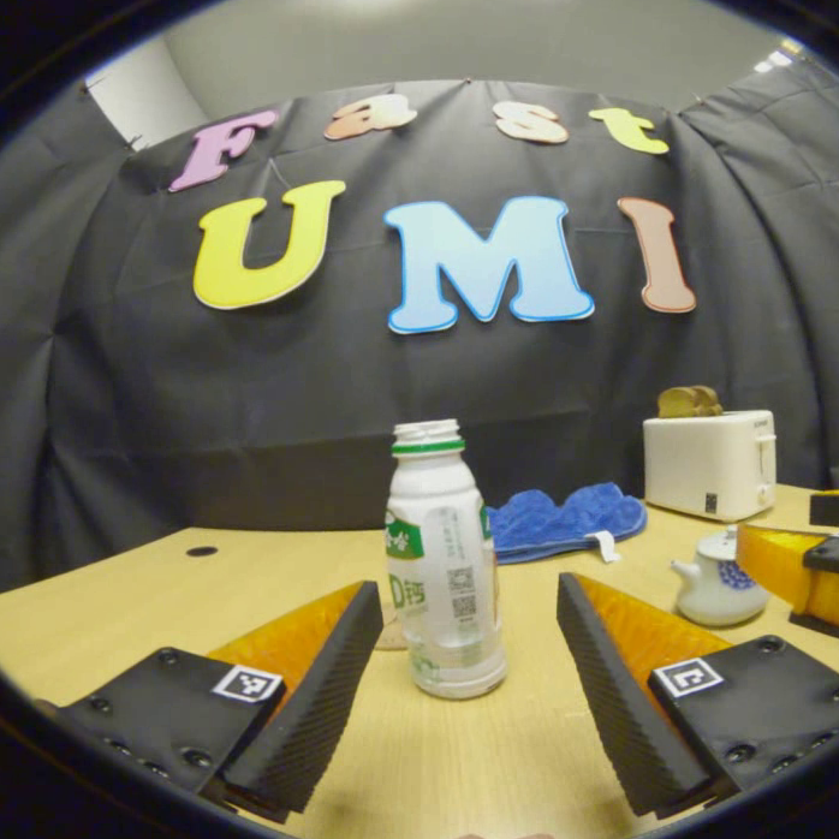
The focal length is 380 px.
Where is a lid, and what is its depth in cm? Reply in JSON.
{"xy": [418, 435], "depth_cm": 20.4}
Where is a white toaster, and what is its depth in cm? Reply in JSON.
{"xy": [707, 450], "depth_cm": 49.7}
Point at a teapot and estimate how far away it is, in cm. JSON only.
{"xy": [724, 597], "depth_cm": 21.2}
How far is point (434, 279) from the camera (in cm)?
65.6
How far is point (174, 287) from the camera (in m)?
0.625
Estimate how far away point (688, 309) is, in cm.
71.6
